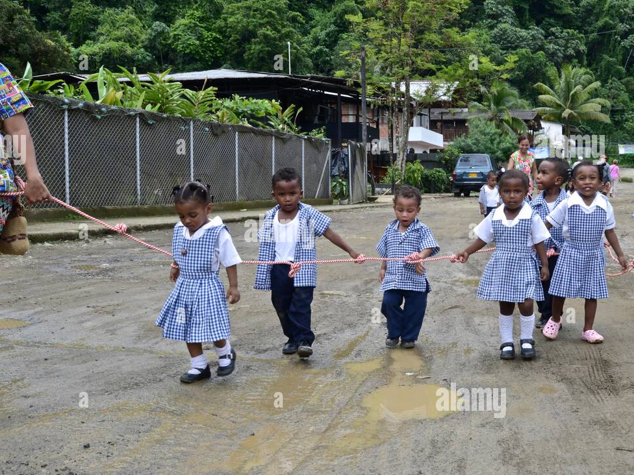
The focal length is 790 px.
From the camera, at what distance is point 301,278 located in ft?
17.8

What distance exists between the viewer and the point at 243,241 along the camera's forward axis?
1323 centimetres

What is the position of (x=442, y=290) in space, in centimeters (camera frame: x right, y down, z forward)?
(133, 56, 838)

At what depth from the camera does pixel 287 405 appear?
424 cm

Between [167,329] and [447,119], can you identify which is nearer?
[167,329]

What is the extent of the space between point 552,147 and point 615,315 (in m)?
53.0

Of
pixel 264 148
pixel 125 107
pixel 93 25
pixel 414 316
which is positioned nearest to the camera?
pixel 414 316

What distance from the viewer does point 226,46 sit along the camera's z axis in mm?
49718

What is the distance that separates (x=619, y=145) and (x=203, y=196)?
65.8 m

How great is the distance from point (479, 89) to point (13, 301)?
43.2 m

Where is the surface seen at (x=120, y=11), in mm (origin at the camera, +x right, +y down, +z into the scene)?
(-12858, -14802, 51339)

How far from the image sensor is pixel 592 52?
2822 inches

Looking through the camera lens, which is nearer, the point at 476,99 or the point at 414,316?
the point at 414,316

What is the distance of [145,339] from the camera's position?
5.79 metres

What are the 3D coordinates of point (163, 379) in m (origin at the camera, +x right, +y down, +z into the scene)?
(-0.93, 0.86, 4.69)

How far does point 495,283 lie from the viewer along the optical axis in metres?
5.62

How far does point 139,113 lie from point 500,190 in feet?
36.2

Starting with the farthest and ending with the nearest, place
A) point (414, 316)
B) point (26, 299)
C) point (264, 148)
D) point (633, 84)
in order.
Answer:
1. point (633, 84)
2. point (264, 148)
3. point (26, 299)
4. point (414, 316)

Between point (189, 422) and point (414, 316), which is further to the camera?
point (414, 316)

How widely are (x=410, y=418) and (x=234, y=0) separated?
54.4 m

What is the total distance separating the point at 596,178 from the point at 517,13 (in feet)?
216

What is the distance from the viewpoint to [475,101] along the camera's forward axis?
54.9 metres

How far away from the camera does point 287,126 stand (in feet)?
88.0
